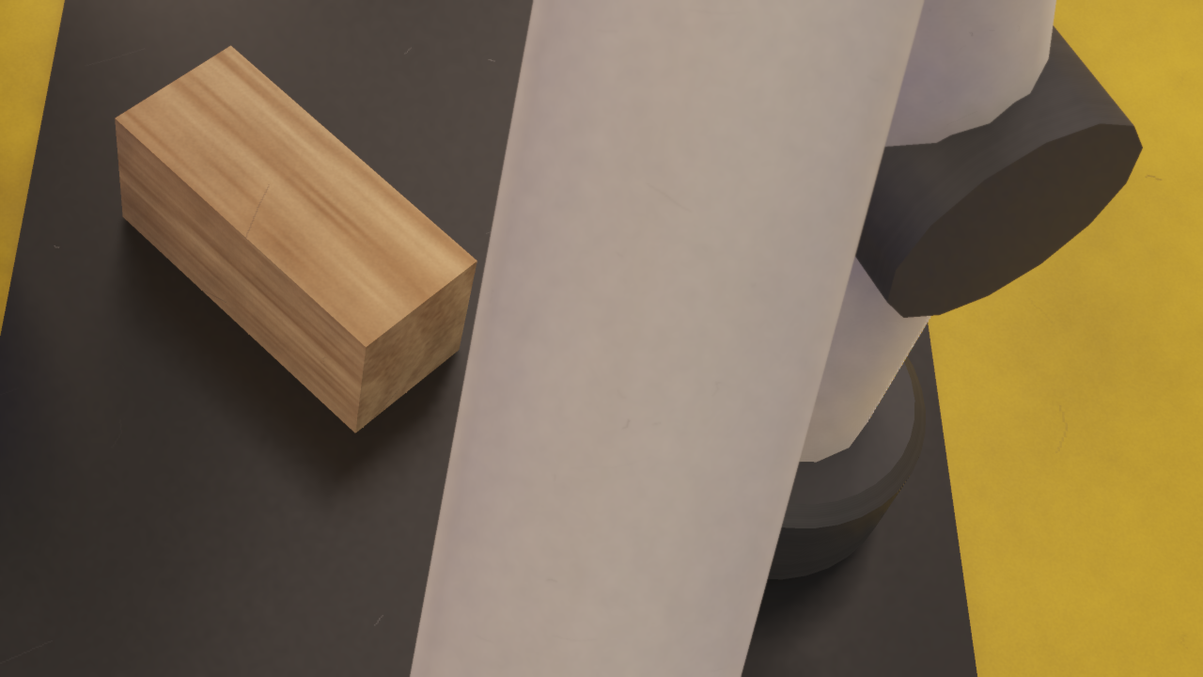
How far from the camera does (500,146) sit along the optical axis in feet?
1.59

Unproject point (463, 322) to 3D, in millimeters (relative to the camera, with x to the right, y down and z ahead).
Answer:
(-33, -4, 435)

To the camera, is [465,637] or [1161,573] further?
[1161,573]

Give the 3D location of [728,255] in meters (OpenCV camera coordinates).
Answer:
(0.013, -0.009, 0.183)

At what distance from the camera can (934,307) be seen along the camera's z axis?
0.33m

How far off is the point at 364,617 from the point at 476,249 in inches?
4.21

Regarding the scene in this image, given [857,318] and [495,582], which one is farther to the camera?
[857,318]

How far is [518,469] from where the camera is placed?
0.651 feet

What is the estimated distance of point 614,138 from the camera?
7.12 inches

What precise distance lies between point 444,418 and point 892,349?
4.71 inches

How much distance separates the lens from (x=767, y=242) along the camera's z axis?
0.18 m

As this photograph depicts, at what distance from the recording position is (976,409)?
1.529ft

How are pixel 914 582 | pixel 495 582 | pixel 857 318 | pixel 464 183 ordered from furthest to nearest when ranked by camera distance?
pixel 464 183
pixel 914 582
pixel 857 318
pixel 495 582

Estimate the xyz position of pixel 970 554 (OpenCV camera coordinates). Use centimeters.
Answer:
(9.1, 5.3, 44.2)

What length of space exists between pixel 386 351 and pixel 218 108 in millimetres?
73

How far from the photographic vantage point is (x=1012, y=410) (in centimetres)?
46.8

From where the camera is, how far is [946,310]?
33.9 centimetres

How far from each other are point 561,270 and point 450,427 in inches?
9.82

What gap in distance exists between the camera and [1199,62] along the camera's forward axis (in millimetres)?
551

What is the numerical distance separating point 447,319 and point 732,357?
9.51 inches

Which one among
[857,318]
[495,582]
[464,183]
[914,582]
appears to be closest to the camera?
[495,582]

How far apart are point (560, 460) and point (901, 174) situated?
0.427 ft

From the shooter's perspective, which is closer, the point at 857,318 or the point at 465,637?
the point at 465,637
